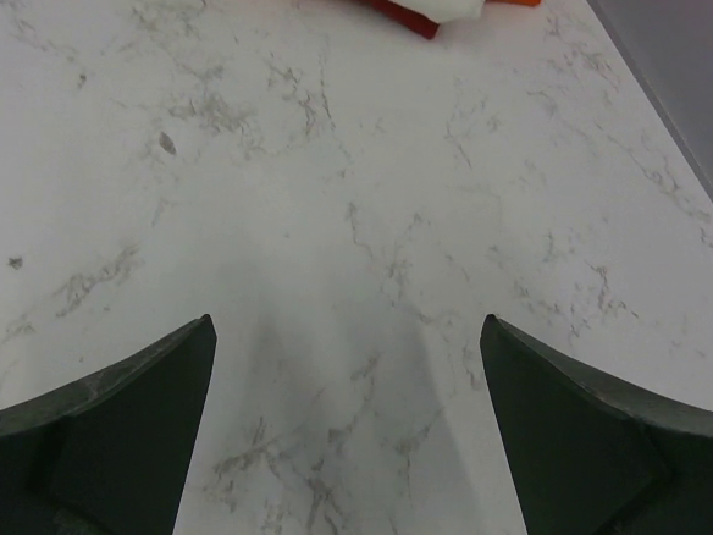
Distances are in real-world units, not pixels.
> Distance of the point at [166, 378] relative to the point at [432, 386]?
116 millimeters
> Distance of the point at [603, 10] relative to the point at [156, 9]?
287 millimeters
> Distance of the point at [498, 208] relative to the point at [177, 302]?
156 millimeters
